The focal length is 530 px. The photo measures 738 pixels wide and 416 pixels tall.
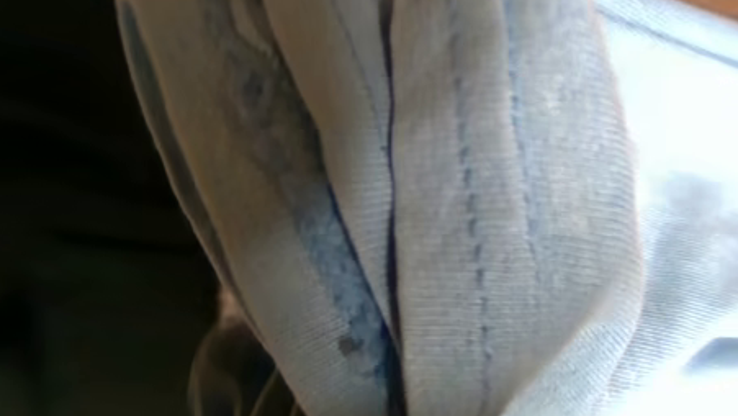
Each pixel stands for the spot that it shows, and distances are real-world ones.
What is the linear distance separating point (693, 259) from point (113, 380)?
188mm

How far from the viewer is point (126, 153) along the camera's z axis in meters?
0.138

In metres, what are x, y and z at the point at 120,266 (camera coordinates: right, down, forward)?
(-0.069, 0.016, 0.153)

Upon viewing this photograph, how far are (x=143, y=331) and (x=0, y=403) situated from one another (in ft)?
0.156

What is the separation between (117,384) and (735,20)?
21.3 cm

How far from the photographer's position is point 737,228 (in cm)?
15.9

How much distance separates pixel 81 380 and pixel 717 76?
0.211m

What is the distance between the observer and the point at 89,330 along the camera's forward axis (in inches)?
6.39

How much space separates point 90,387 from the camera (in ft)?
0.572

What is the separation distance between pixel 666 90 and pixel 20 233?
0.176 metres

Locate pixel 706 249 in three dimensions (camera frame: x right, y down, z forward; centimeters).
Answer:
(10.6, 1.3, 16.0)

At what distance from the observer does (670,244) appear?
0.524 ft

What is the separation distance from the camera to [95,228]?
0.145m

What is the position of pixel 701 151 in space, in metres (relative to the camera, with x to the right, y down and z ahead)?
(0.099, -0.017, 0.152)

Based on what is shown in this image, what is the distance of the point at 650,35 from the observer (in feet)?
0.446

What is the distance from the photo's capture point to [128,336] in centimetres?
16.7

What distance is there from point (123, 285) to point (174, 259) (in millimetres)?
17

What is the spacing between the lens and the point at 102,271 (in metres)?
0.152
